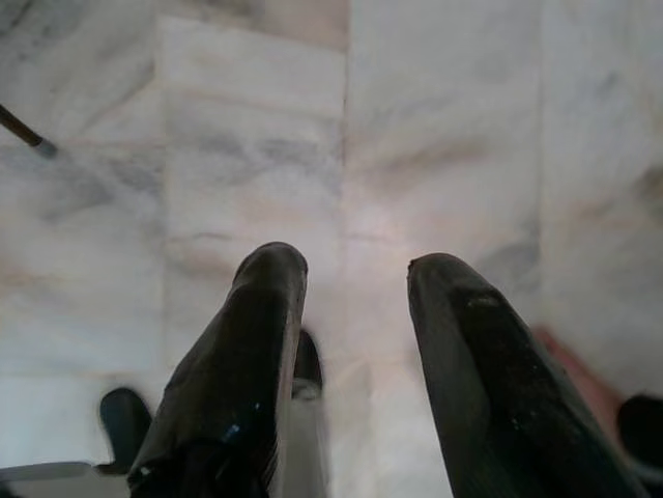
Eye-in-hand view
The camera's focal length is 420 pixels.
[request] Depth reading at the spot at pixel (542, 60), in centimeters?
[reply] 72.9
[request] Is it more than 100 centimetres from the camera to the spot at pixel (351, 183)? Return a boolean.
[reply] False
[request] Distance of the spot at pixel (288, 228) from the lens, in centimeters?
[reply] 66.5
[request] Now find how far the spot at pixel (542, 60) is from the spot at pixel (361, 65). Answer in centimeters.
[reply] 32.7
